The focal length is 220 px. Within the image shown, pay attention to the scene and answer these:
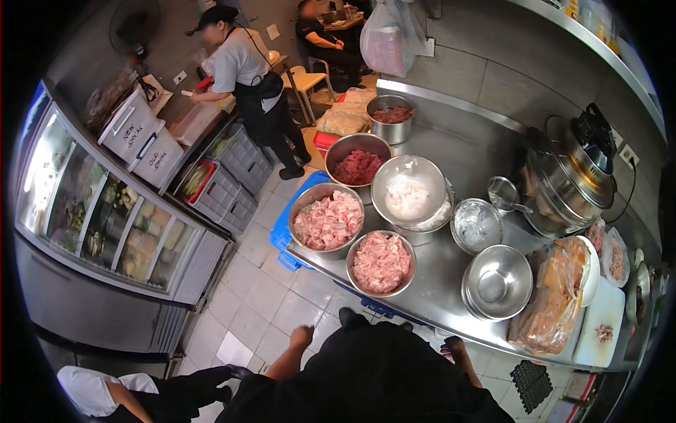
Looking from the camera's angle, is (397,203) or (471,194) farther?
(471,194)

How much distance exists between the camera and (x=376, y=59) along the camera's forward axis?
57.4 cm

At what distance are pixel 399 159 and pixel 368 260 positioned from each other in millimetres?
260

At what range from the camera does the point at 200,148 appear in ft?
3.950

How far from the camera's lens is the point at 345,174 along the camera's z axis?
66.7 cm

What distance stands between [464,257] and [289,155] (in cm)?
148.0

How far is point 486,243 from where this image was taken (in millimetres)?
540

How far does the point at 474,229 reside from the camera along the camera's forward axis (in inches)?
22.39

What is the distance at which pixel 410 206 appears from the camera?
505 millimetres

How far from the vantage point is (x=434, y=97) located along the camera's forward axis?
1.084 metres

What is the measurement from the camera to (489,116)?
25.30 inches

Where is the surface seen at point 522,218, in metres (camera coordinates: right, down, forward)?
(0.638, 0.015, 0.592)

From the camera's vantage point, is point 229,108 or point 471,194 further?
point 229,108

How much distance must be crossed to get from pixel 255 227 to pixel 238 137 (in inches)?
31.12

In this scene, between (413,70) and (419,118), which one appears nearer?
(413,70)

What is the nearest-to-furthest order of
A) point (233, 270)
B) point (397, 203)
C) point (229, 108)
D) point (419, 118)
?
point (397, 203), point (419, 118), point (229, 108), point (233, 270)

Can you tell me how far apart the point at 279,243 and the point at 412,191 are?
71.3cm

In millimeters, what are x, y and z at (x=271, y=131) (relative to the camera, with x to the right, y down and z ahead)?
(-530, -584, 1397)

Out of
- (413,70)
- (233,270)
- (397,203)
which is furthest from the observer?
(233,270)

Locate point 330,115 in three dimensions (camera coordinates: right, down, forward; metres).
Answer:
(-0.079, -0.482, 0.977)

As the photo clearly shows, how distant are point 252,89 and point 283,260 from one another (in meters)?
0.998

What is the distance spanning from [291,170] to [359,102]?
0.968 meters

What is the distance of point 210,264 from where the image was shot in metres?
1.519
